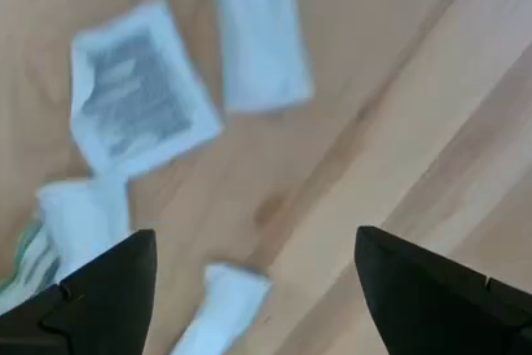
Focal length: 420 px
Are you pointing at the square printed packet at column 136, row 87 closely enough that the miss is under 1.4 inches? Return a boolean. false
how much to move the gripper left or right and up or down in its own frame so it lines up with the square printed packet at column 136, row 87 1.5 inches to the left, then 1.2 inches up
